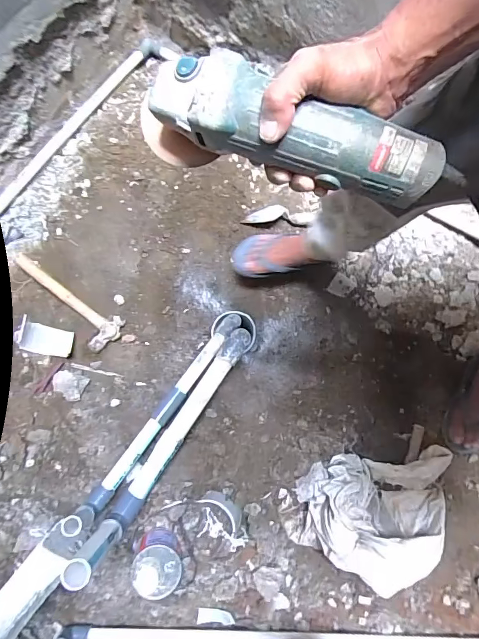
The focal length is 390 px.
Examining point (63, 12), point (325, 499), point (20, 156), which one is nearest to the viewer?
point (325, 499)

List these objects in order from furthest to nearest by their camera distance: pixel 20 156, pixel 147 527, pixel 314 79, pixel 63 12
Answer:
pixel 20 156, pixel 63 12, pixel 147 527, pixel 314 79

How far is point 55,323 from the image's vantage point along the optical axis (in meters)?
1.05

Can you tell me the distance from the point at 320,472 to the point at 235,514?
213 mm

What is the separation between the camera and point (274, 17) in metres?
0.95

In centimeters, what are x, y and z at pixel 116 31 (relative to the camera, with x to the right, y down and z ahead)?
(-37.9, -88.8, 121.6)

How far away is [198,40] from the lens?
1.20 metres

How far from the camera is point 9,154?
1.09m

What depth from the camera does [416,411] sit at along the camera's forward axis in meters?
0.95

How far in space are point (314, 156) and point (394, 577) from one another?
818 millimetres

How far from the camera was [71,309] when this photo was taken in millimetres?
1022

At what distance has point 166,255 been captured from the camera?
106.8 cm

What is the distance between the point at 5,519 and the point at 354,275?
1033mm

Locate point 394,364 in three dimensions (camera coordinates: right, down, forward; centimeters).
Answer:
(38.9, 11.3, 98.6)

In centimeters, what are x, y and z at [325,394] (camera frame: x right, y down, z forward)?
(20.6, 18.0, 94.9)

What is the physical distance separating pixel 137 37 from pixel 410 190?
1350mm

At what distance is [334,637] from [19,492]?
768mm

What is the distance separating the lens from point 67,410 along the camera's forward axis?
3.175 ft

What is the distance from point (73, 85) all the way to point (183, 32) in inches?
14.72

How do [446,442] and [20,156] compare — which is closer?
[446,442]

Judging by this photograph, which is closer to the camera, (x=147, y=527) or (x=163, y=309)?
(x=147, y=527)

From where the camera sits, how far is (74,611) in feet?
2.83

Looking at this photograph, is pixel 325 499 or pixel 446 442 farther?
pixel 446 442
